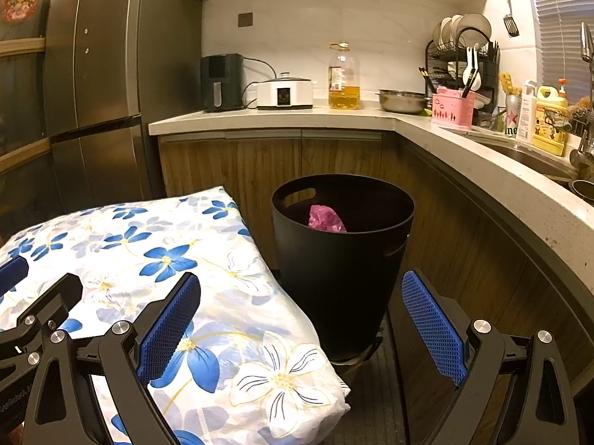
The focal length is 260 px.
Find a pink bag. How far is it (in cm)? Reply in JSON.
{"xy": [322, 217], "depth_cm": 47.1}
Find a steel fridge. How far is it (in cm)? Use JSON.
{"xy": [124, 22], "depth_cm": 62.0}
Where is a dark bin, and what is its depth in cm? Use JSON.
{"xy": [339, 277], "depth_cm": 32.7}
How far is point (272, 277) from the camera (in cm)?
35.6
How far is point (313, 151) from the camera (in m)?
0.94
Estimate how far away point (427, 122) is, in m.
0.80
